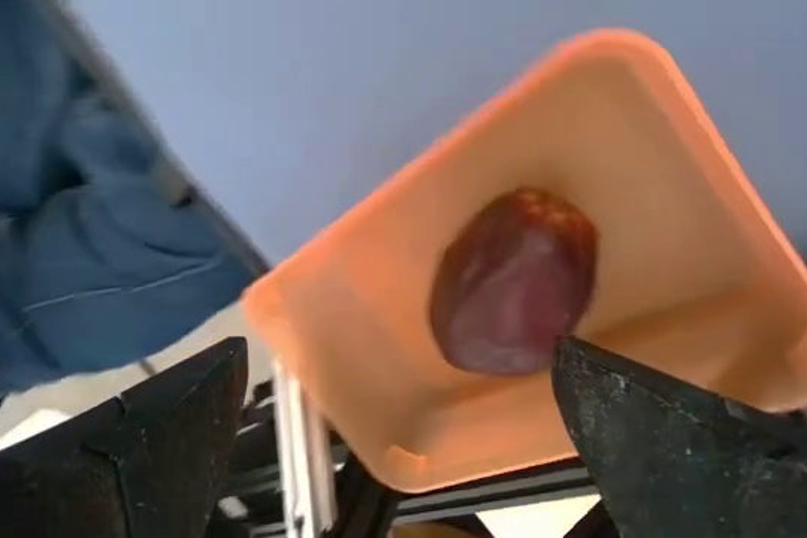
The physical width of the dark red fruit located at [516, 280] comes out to 6 cm.
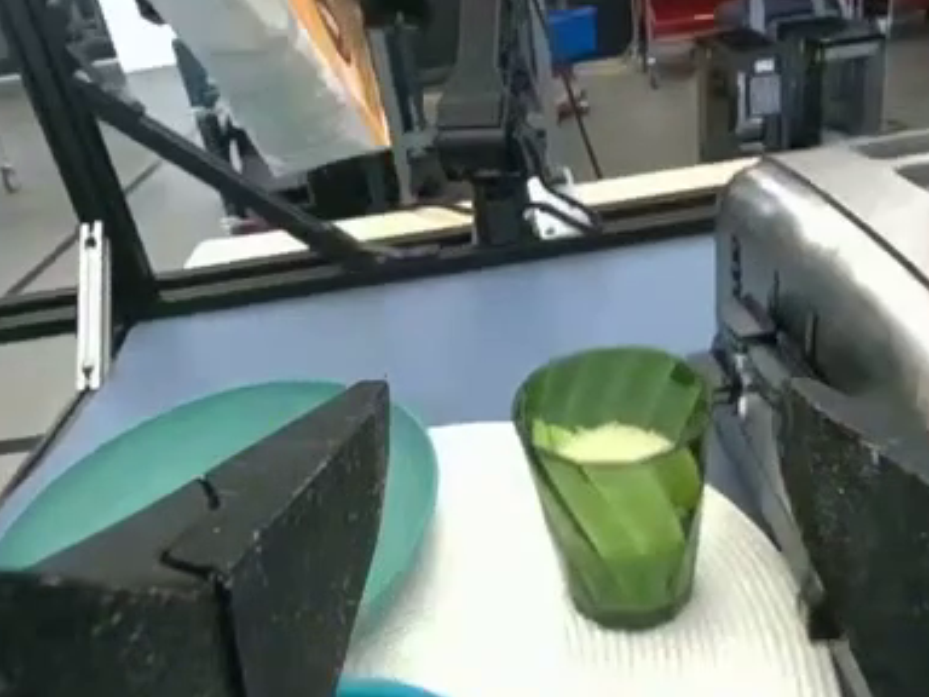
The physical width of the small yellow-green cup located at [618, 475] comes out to 7 cm.
